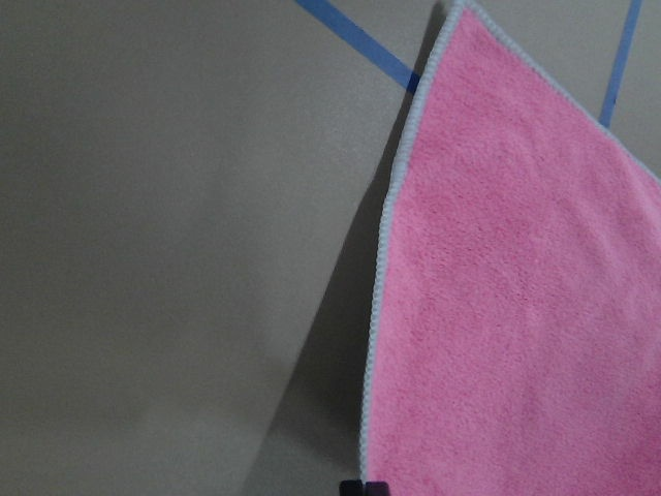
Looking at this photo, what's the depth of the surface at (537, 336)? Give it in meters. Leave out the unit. 0.250
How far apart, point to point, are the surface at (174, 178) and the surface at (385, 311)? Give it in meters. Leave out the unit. 0.101
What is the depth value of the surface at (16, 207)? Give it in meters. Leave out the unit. 0.150
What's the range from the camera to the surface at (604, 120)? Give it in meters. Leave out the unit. 0.288
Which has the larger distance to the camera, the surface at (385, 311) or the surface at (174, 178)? surface at (385, 311)
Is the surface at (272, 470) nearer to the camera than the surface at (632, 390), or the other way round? surface at (272, 470)
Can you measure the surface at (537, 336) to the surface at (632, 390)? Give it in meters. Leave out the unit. 0.091
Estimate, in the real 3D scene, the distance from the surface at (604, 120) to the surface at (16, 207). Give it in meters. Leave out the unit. 0.305
